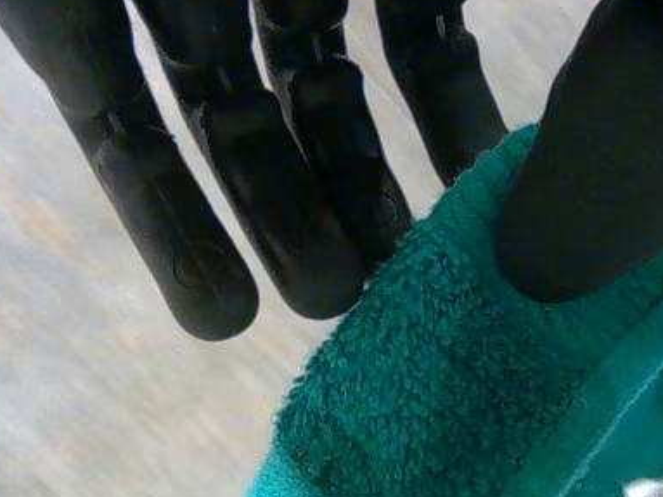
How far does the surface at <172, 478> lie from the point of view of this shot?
57.0 centimetres

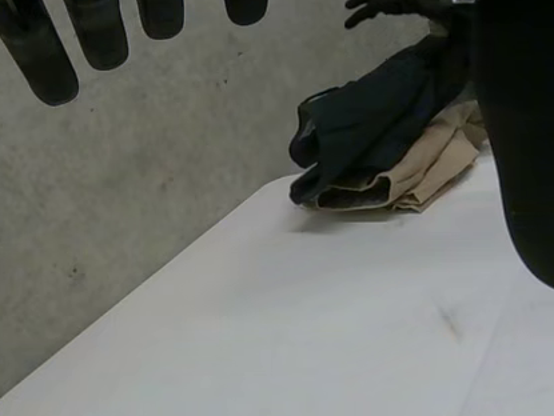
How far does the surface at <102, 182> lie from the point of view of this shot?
76.3 centimetres

